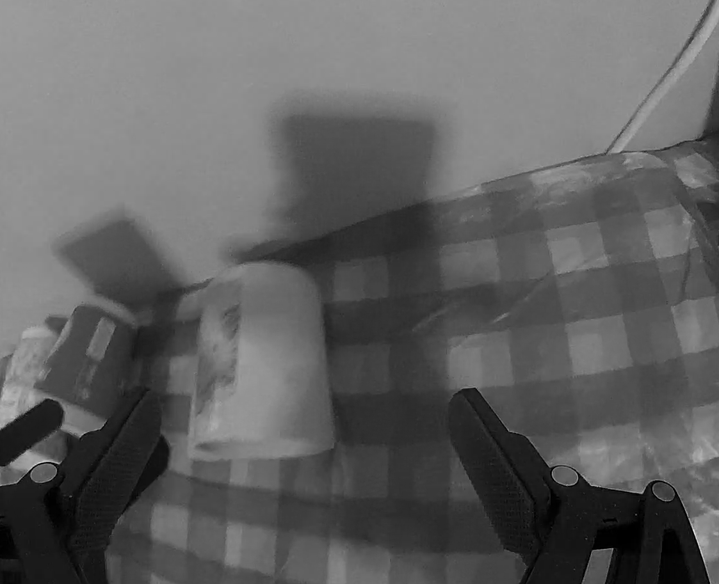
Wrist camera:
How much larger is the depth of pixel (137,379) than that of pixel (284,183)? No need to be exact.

6 centimeters

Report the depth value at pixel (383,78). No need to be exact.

17 centimeters

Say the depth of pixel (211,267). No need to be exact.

29 centimeters

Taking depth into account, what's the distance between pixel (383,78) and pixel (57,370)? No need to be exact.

29 centimeters

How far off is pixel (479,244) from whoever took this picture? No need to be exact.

24 centimeters

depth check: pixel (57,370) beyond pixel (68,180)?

yes

